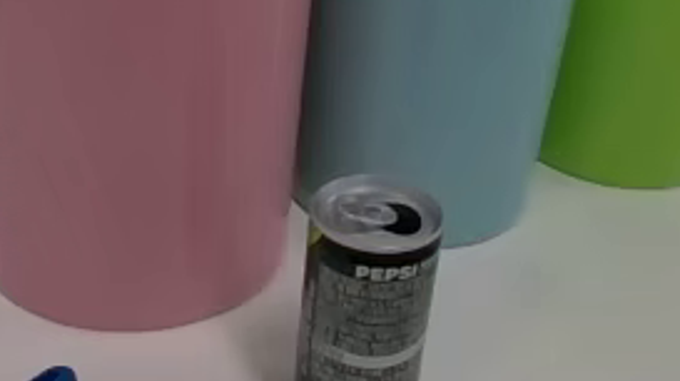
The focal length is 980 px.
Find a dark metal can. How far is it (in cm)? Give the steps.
Location: (369, 312)
Edges: (299, 309), (426, 319)
Span in the image = √((426 − 299)² + (319 − 309)²) = 127 px
Physical span ≈ 5.0 cm
Distance from the camera = focal length × physical span ÷ span in the image = 980 × 5.0 ÷ 127 = 38.6 cm
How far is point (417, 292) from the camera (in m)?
0.377
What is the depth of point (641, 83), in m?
0.610
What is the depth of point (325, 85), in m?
0.516
